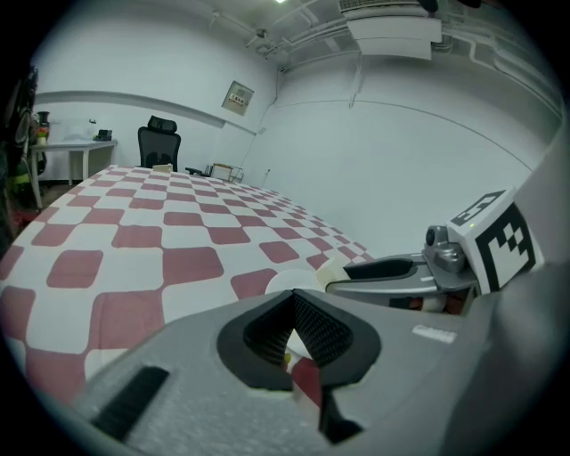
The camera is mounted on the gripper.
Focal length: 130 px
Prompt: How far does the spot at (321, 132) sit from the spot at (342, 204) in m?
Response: 0.99

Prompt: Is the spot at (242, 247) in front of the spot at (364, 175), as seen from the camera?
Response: yep

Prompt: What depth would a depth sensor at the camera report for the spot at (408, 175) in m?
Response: 0.93

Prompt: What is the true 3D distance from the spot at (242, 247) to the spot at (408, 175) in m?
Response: 1.45

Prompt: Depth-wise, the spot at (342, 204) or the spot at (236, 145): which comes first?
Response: spot at (342, 204)

